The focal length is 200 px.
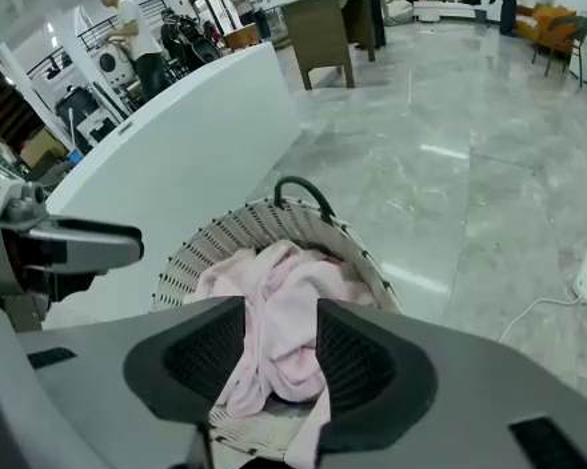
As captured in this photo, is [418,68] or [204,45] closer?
[418,68]

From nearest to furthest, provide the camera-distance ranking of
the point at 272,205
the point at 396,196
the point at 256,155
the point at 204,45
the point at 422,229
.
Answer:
the point at 272,205, the point at 422,229, the point at 396,196, the point at 256,155, the point at 204,45

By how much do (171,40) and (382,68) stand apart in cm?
289.0

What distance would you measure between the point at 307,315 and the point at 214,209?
69.2 cm

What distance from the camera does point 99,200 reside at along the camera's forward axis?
45.8 cm

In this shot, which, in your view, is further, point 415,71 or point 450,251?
point 415,71

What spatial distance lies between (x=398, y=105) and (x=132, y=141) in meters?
1.434

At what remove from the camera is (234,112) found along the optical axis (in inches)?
29.05

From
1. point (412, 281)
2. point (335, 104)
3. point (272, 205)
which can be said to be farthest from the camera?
point (335, 104)

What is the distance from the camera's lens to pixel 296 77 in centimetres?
182.7

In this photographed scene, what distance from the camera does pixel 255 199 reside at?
0.977m

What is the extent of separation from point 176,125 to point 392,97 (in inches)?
53.57

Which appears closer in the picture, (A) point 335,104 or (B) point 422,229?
(B) point 422,229

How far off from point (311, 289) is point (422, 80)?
1809 millimetres

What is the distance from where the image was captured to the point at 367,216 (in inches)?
29.72

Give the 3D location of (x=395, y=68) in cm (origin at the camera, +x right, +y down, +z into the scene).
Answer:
(97.9, -147.3, 137.3)

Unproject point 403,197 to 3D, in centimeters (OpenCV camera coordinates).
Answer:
(44.0, -13.4, 74.7)

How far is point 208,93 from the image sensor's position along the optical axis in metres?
0.611

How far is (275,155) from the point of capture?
3.468 feet

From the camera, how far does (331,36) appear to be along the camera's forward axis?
40.39 inches

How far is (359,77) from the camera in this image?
4.672 ft

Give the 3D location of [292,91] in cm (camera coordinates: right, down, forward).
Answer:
(1.1, -136.4, 163.2)

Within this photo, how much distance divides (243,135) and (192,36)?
2714 millimetres
